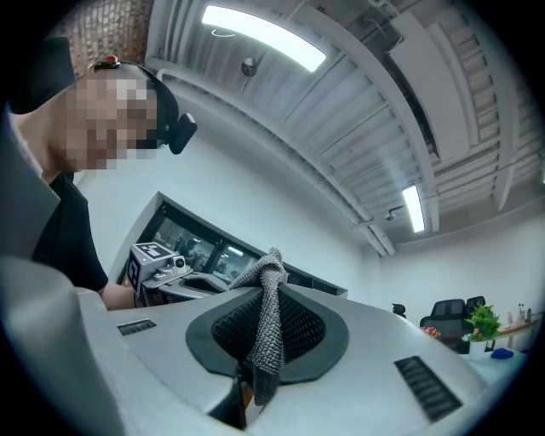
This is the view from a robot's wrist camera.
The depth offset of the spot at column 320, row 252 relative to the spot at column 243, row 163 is 0.3 metres.
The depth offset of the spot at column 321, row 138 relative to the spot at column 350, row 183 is -0.5 metres.
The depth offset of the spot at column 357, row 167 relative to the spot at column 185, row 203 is 0.5 metres.
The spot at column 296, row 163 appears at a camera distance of 1.8 metres.
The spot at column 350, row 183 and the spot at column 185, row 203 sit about 2.9 metres from each other.
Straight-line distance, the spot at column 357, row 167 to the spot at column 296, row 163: 1.2 metres.
